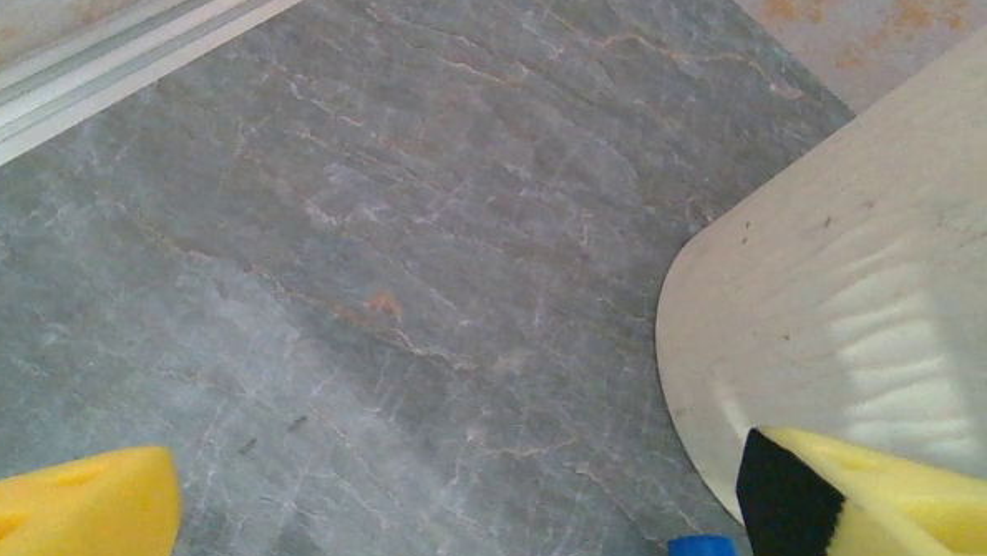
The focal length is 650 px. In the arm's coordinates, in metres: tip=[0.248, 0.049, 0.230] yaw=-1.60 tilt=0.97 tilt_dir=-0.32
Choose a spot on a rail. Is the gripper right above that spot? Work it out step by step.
Rail: pixel (176, 29)
Spot straight below the gripper: (267, 520)
Error right in the picture ≈ -0.081 m
Error up in the picture ≈ 0.259 m
Picture right, in the arm's axes = (cos(yaw), sin(yaw)) = (cos(-1.60), sin(-1.60)) = (-0.029, -1.000)
Picture up, in the arm's axes = (-sin(yaw), cos(yaw)) = (1.000, -0.029)
Move = error right × picture right + error up × picture up = -0.081 × (-0.029, -1.000) + 0.259 × (1.000, -0.029) = (0.261, 0.073) m
Goal = tip + move = (0.248, 0.049) + (0.261, 0.073) = (0.509, 0.122) m
Distance to move = √(0.261² + 0.073²) = 0.271 m
Lined up (within 0.02 m)? 0.271 ≥ 0.02, so no
